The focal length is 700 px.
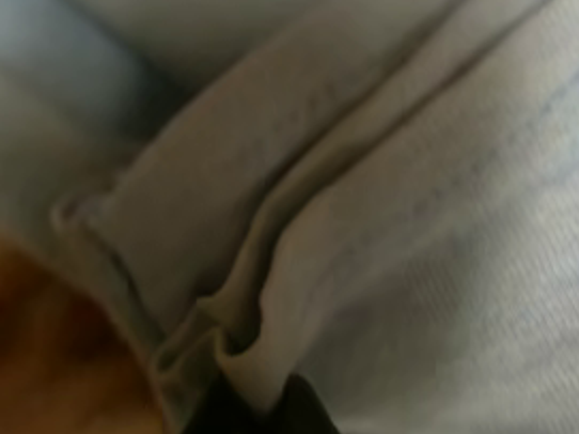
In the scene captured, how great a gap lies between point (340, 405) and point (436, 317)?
18 mm

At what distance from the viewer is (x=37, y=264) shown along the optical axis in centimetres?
10.2

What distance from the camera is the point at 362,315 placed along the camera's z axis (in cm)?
9.5

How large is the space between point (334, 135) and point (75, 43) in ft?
0.12

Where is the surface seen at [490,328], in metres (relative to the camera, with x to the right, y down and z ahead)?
(0.027, 0.015, 0.095)

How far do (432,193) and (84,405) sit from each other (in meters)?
0.06

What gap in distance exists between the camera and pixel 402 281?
0.309 feet

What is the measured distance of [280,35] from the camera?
9.0 cm

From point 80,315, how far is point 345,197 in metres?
0.04

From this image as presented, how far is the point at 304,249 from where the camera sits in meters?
0.09

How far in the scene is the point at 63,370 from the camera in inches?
4.24

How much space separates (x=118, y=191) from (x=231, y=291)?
2.1cm

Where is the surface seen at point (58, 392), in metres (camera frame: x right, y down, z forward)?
(-0.036, 0.027, 0.108)

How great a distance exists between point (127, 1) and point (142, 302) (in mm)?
42

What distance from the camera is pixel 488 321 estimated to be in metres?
0.10

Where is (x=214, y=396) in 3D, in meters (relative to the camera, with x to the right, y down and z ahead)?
(-0.009, 0.021, 0.084)

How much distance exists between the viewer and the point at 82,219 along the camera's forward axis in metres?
0.10

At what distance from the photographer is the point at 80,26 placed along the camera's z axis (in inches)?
3.68
